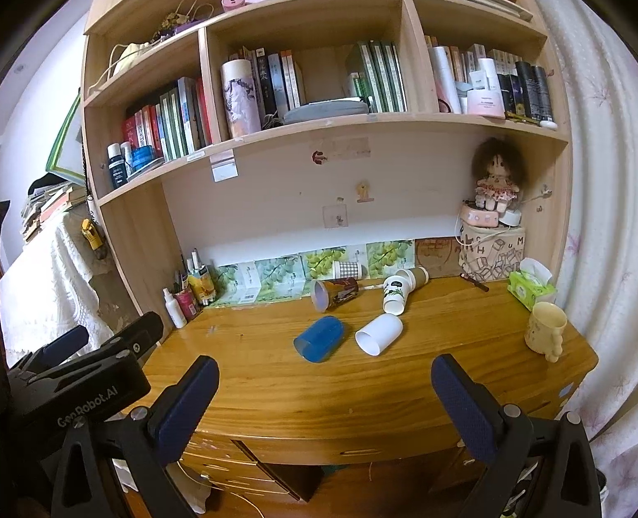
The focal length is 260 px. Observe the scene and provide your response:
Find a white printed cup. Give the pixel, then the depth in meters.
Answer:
(395, 296), 0.590 meters

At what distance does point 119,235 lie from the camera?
53.4cm

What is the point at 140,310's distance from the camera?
0.58 metres

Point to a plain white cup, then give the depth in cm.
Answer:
[379,333], 48.5 cm

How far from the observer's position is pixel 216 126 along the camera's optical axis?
15.61 inches

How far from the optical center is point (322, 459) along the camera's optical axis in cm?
40.1

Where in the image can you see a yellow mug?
(544,331)

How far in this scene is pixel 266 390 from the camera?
452 mm

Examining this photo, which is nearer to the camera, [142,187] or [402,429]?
[402,429]

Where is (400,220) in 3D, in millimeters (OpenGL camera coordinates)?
(247, 119, -751)

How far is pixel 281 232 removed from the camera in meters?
0.79

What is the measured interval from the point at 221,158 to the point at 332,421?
741 mm

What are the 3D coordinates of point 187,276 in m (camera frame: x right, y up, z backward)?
(-0.401, -0.047, -0.704)

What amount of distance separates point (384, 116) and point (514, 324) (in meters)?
0.54

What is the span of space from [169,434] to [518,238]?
831 millimetres

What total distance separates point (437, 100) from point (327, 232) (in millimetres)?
508

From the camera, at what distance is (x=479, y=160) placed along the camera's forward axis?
0.63 metres

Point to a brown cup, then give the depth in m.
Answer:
(334, 294), 0.653 m

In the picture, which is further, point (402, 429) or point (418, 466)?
point (418, 466)

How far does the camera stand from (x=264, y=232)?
79.3cm

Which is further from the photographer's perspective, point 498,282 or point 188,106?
point 498,282

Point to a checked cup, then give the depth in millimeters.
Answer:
(348, 269), 825 millimeters

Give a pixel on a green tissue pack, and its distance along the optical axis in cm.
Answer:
(529, 287), 48.4 cm
